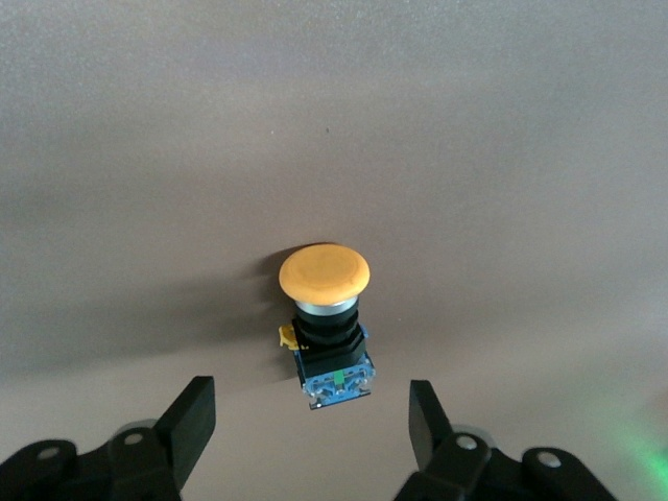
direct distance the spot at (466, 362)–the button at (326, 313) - 5.2 in
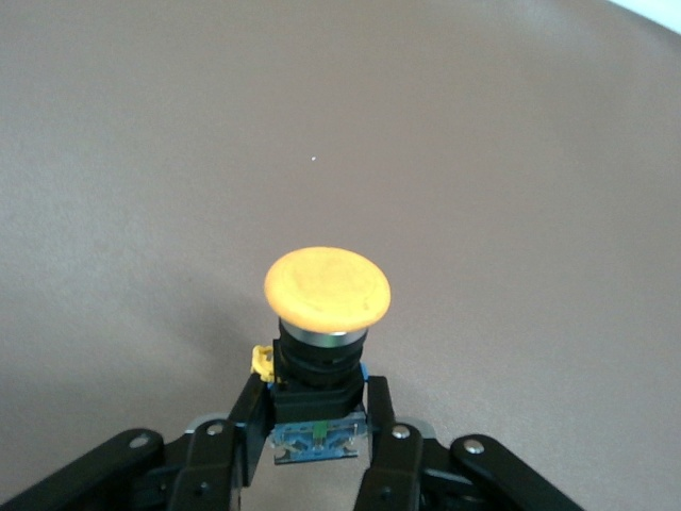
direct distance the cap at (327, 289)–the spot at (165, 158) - 6.5 in
